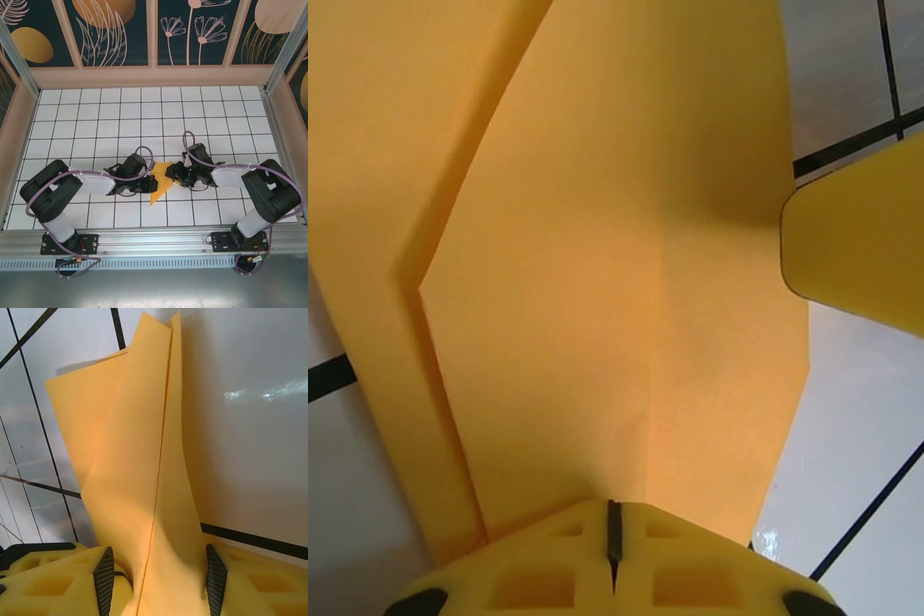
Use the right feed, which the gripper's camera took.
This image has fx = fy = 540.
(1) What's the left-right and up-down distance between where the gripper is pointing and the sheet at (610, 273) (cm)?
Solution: 0.1 left; 4.0 up
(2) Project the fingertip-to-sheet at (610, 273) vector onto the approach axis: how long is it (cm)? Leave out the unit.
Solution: 1.8
